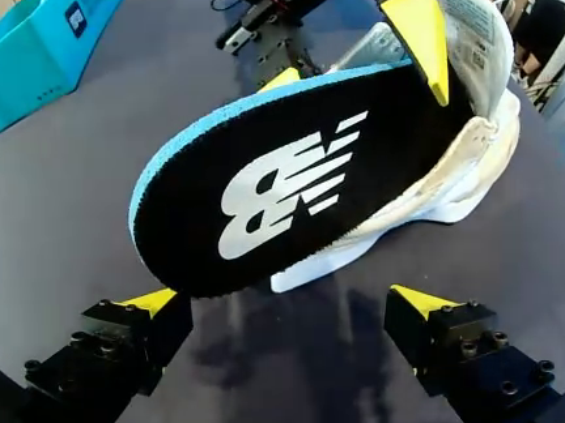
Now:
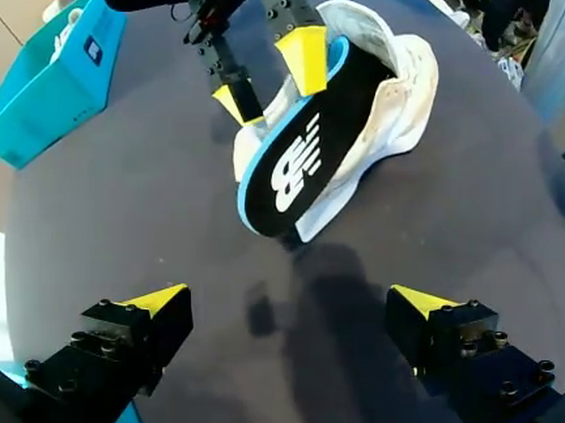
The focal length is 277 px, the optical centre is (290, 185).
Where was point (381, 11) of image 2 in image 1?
hidden
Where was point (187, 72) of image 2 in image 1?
[179, 61]
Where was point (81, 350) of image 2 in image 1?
on the gripper
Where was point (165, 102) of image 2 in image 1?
[144, 93]
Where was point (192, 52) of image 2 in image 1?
[189, 39]
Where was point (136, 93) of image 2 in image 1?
[113, 78]
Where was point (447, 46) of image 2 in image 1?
hidden
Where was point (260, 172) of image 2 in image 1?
moved
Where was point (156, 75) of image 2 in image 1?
[141, 59]
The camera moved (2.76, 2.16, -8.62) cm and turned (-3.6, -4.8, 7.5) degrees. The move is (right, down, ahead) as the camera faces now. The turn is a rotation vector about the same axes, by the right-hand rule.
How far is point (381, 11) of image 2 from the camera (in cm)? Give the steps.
Same point in image 1: hidden, so can't triangulate
Estimated depth ≈ 39.8 cm
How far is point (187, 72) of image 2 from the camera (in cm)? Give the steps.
Same point in image 1: (179, 61)
Lens distortion: too large to triangulate
Estimated depth ≈ 38.9 cm
